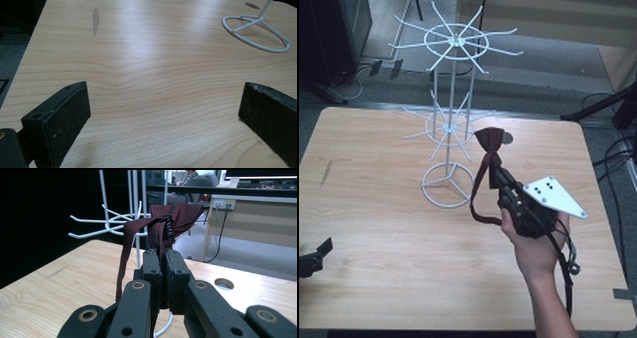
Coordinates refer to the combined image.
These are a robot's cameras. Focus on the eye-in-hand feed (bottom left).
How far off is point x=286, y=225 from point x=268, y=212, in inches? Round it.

Approximately 7 in

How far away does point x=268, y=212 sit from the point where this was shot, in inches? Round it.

Approximately 48 in

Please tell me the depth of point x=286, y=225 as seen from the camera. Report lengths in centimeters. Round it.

Approximately 120 cm

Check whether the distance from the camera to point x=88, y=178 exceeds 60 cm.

Yes

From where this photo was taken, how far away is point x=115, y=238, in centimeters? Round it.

Approximately 160 cm

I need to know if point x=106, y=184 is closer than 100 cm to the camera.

No

